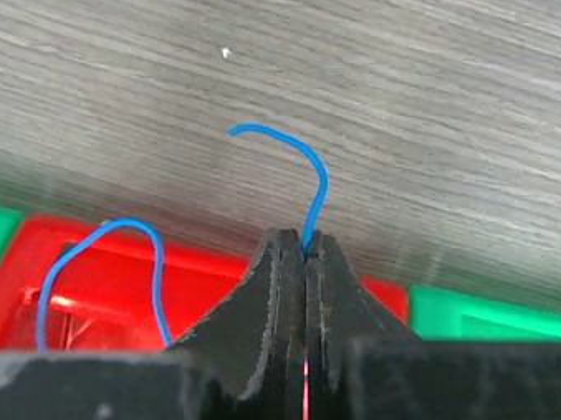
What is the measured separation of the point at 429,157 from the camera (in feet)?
0.725

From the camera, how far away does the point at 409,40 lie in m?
0.213

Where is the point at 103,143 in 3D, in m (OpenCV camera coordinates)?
(-0.060, -0.023, 0.224)

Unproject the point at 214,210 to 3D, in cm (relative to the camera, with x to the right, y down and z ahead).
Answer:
(-2.3, 0.0, 22.7)

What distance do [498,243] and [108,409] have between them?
21.1 cm

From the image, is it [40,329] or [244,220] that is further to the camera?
[244,220]

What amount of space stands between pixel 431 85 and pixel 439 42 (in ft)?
0.048

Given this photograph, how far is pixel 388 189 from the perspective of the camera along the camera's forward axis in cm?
22.4

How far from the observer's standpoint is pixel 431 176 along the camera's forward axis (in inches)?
8.75

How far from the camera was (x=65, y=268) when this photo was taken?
191mm

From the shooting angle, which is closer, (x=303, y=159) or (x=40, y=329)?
(x=40, y=329)

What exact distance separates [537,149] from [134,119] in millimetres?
138

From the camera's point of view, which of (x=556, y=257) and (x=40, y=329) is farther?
(x=556, y=257)

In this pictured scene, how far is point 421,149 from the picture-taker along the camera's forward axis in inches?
8.68

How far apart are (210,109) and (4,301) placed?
0.087m

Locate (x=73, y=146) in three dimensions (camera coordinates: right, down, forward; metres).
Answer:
(-0.070, -0.022, 0.225)

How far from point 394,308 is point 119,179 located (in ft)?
0.337

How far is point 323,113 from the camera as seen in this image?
0.219 m

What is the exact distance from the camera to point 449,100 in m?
0.217

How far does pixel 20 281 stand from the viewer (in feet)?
0.605
